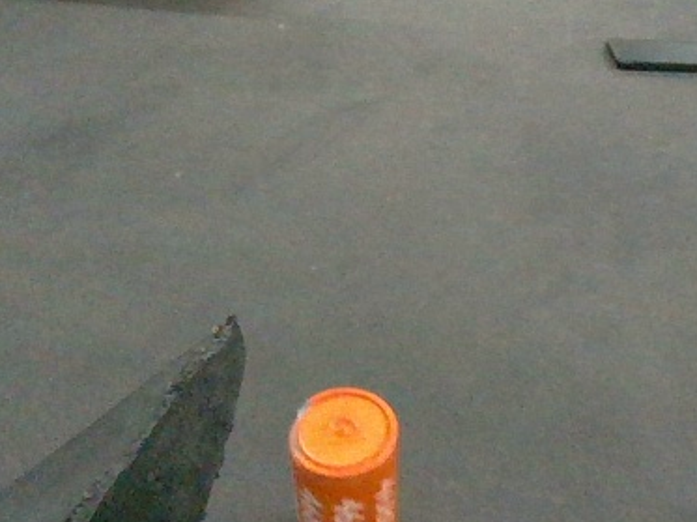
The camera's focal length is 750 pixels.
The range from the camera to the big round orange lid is 31.2 centimeters.
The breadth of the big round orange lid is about 4.3 centimeters.
